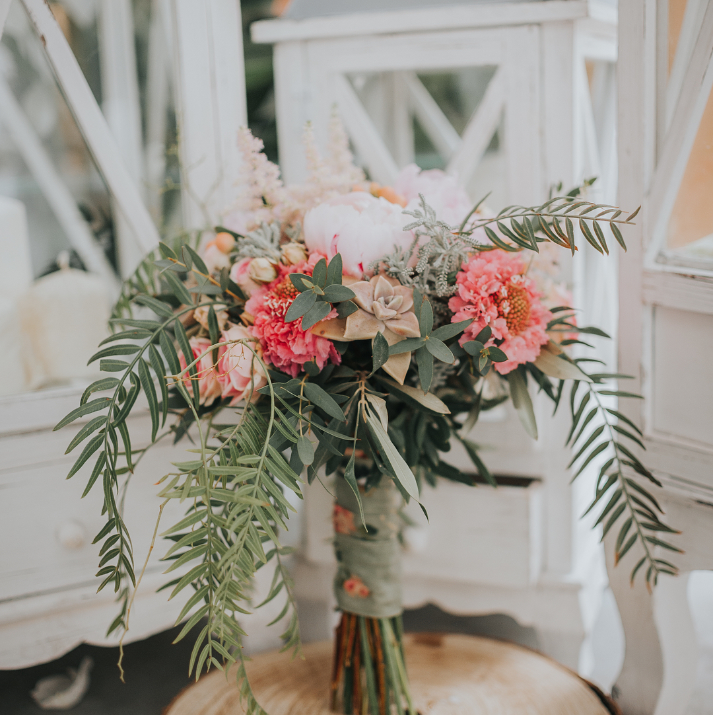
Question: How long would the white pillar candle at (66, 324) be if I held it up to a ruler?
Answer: 109 millimeters.

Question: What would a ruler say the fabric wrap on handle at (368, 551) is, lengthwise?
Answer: 99 millimeters.

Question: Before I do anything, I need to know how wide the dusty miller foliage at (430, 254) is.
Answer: 56 millimeters.

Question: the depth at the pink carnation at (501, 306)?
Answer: 698 millimeters.

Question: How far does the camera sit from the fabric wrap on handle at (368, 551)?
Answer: 804 millimeters.

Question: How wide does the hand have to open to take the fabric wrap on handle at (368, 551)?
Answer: 51 millimeters.

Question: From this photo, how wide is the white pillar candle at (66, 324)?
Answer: 72 millimeters.

